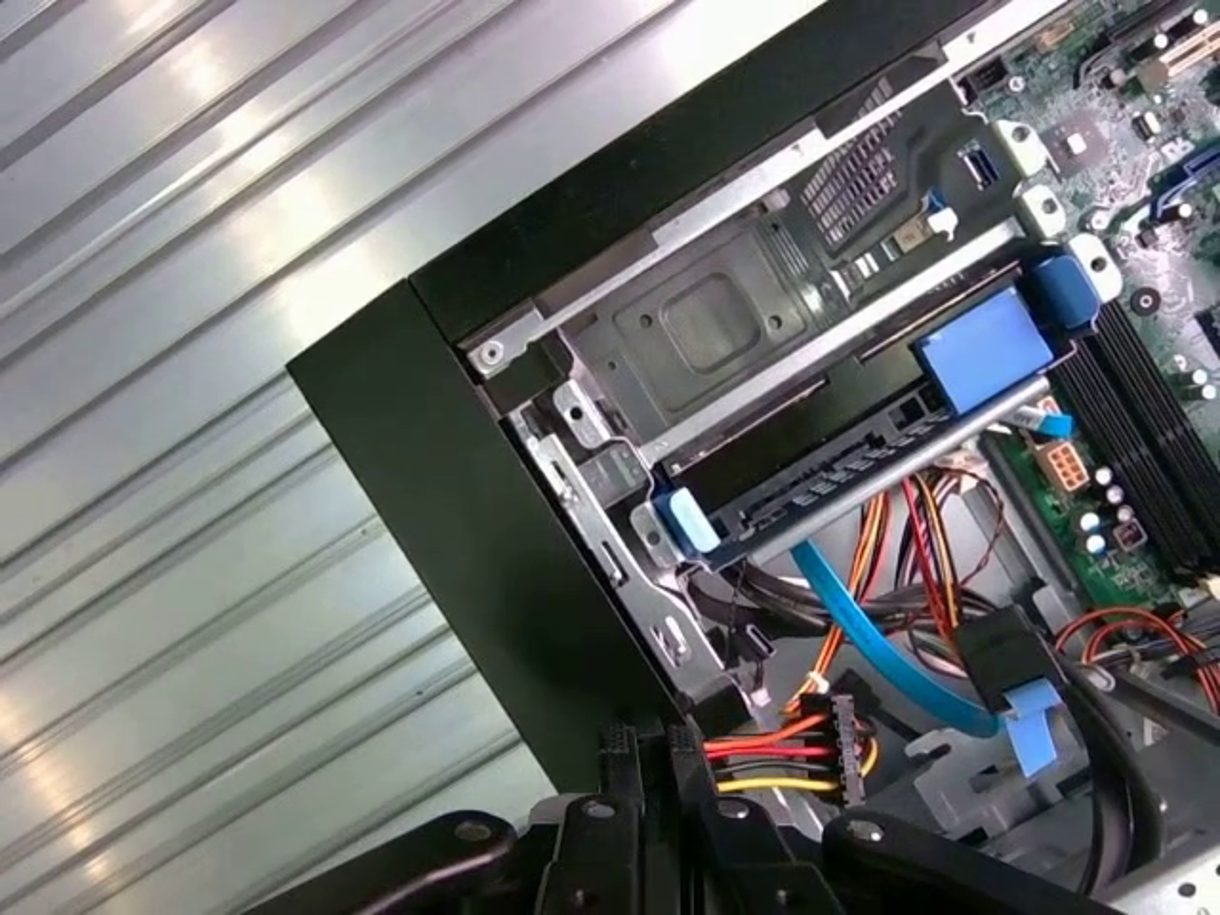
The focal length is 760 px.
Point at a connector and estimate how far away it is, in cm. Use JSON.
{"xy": [1060, 462], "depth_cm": 30.8}
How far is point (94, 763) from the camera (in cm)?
36.6
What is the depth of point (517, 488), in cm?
17.3
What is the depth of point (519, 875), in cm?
10.1
